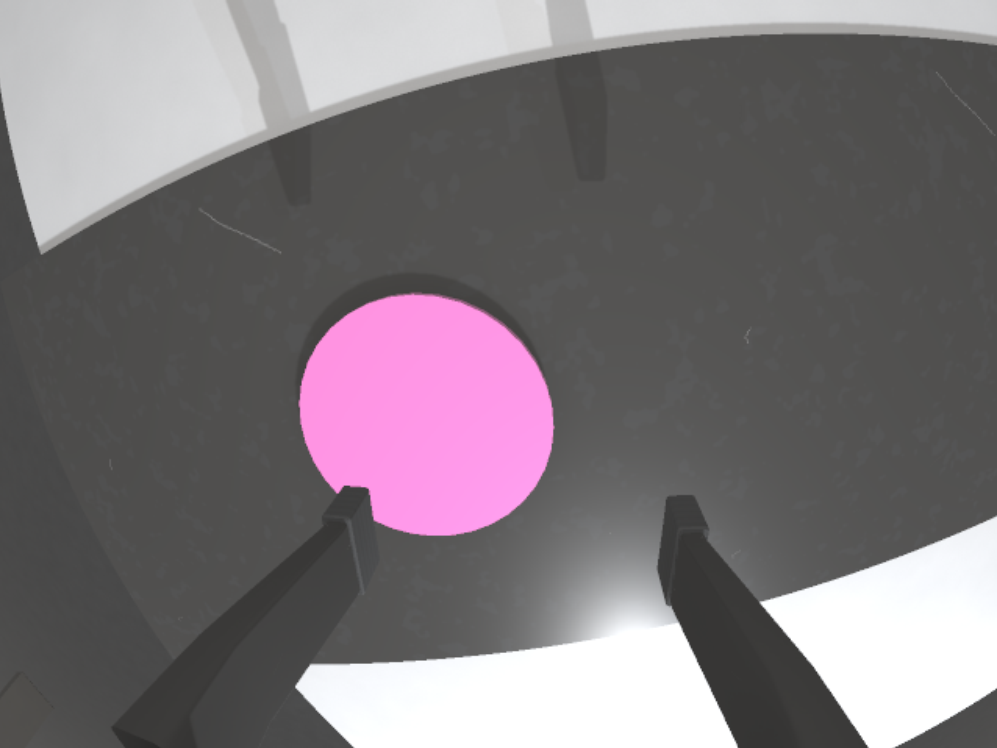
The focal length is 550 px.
Would the gripper still be short of the coaster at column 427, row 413 after advancing 80 mm in the direction it points? Write 1 for yes and 0 for no. -> 0
Would the gripper still be short of the point at column 169, row 344 after advancing 70 mm in the direction it points? Write 1 for yes and 0 for no. -> 0
Would the gripper still be short of the point at column 485, row 562 after advancing 100 mm in the direction it points? Write 1 for yes and 0 for no. -> 0
